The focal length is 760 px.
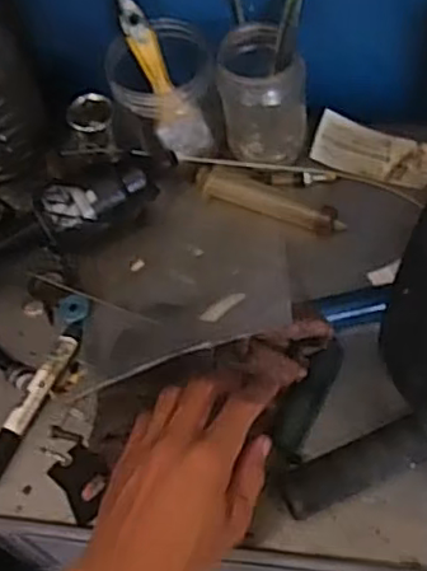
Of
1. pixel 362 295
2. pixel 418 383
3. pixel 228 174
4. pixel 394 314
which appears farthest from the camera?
pixel 228 174

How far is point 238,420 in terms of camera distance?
1.555ft

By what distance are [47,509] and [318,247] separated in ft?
1.002

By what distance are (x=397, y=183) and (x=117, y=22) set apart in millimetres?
281

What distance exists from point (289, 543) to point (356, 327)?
182mm

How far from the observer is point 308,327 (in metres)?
0.575

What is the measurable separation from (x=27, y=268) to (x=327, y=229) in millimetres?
262

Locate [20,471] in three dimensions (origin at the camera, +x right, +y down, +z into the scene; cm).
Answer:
(-14.3, 13.8, 57.2)

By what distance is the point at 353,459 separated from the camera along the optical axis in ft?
1.734

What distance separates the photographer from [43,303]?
2.141ft

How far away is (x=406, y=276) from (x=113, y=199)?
0.817 ft

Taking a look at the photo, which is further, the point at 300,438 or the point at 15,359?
the point at 15,359

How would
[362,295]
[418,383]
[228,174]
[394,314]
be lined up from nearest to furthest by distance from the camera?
[418,383] → [394,314] → [362,295] → [228,174]

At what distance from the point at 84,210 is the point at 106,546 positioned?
293 millimetres

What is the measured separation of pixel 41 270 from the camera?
0.668 meters

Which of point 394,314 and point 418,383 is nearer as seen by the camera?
point 418,383

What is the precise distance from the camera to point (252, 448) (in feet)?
1.616

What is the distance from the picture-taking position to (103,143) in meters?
0.675

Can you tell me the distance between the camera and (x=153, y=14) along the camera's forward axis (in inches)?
25.60

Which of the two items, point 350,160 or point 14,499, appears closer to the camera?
point 14,499

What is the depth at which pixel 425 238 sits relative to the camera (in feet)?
1.927

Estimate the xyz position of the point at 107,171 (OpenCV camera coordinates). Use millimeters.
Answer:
(-87, -94, 630)

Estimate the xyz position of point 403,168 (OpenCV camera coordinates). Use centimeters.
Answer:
(17.5, -10.8, 68.9)
